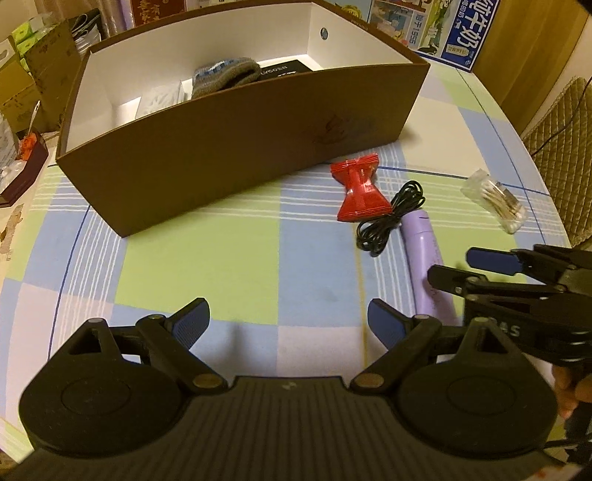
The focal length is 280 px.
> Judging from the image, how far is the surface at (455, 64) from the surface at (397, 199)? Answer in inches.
19.5 inches
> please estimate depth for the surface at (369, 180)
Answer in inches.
9.6 inches
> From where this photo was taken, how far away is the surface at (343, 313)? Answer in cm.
21.6 centimeters
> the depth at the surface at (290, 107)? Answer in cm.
20.0 centimeters
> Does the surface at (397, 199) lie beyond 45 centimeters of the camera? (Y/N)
N
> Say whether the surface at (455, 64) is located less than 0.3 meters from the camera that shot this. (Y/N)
N
